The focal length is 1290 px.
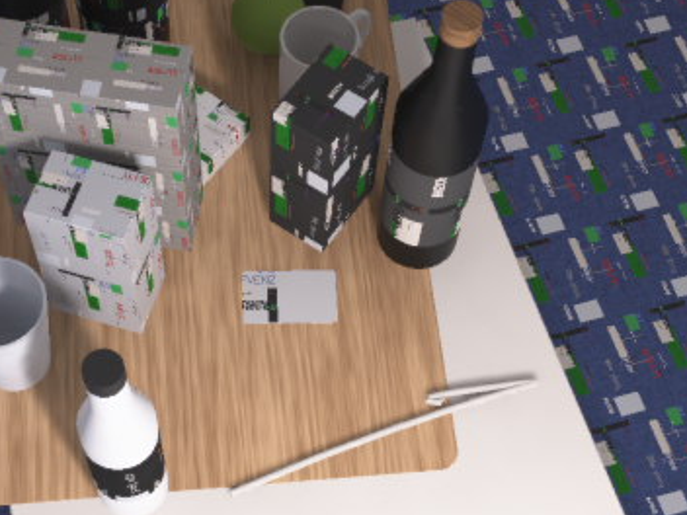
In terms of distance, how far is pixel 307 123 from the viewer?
3.499 feet

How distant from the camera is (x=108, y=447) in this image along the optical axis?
3.066 ft

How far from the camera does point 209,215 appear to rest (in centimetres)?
121.5

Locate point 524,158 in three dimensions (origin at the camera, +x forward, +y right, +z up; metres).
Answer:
(2.116, 0.290, 0.157)

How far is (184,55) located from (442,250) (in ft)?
0.991

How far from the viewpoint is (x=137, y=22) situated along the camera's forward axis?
123.1cm

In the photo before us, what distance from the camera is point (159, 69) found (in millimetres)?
1027

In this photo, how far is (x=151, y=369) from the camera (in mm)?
1131

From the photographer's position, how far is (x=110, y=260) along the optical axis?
3.425ft

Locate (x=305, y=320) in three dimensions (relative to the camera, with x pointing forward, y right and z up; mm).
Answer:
(1164, -35, -57)

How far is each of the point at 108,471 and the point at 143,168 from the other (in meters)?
0.265

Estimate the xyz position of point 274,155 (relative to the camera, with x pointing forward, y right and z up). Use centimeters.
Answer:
(112.0, -6.0, 8.8)

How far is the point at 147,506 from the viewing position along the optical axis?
1.047m

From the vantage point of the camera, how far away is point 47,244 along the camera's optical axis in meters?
1.051
